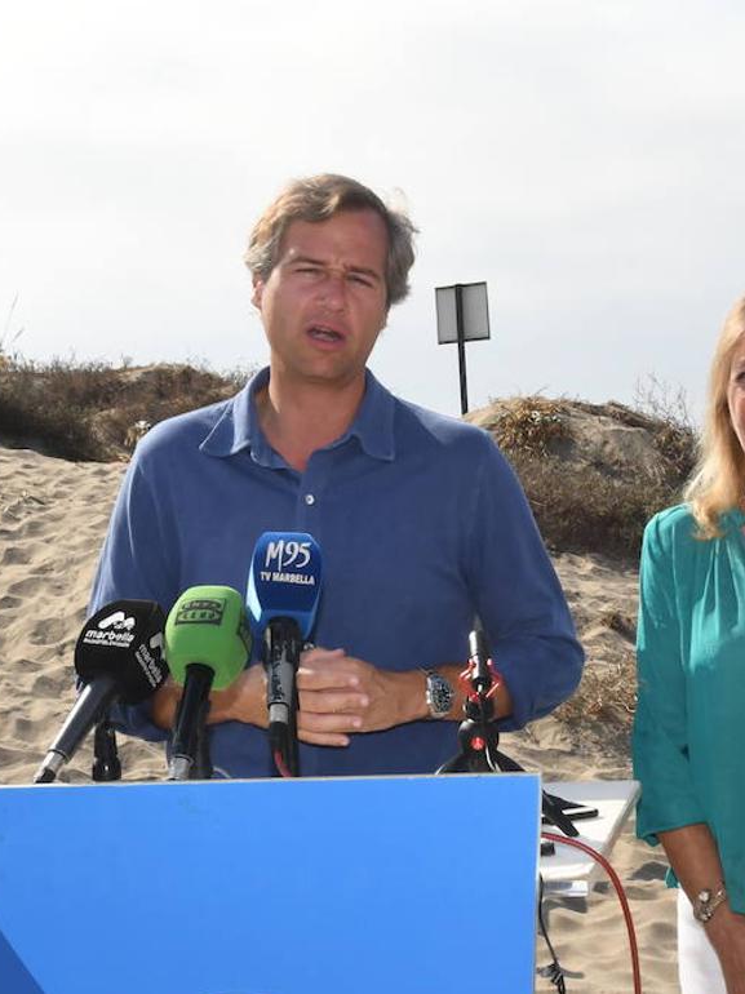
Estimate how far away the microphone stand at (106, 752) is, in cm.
222.5
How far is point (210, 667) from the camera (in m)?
2.125
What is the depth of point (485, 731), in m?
2.186
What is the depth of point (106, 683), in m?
2.104
